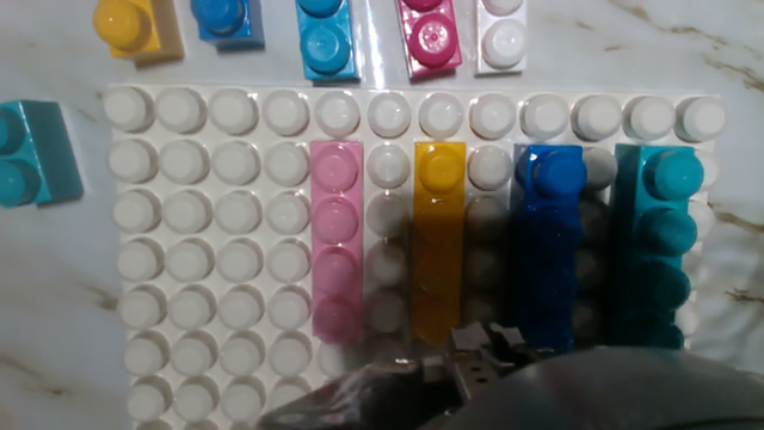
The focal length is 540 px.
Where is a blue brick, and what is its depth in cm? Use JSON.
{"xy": [41, 180], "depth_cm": 33.6}
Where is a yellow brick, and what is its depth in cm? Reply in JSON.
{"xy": [438, 184], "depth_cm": 32.4}
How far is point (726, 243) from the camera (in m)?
0.38
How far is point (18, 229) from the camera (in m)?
0.38
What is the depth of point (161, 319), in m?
0.36
